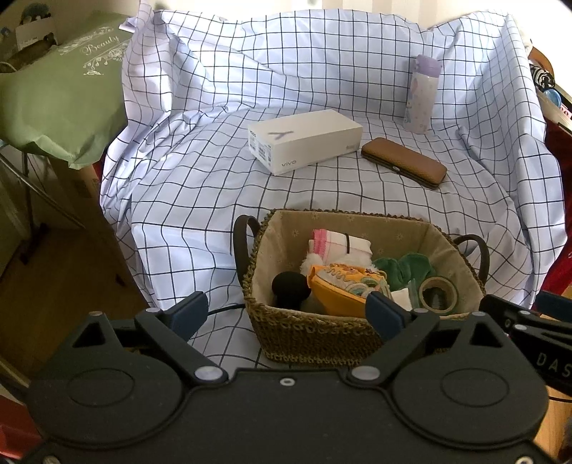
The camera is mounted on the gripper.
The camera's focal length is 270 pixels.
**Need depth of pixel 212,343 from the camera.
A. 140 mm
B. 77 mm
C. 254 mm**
C

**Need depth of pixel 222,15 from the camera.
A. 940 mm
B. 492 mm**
B

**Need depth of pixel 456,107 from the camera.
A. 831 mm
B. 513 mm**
B

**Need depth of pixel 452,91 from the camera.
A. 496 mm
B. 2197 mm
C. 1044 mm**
A

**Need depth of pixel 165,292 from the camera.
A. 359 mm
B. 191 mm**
A

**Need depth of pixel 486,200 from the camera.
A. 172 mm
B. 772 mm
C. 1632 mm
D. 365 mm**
D

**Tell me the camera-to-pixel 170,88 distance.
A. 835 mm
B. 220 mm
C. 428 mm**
C

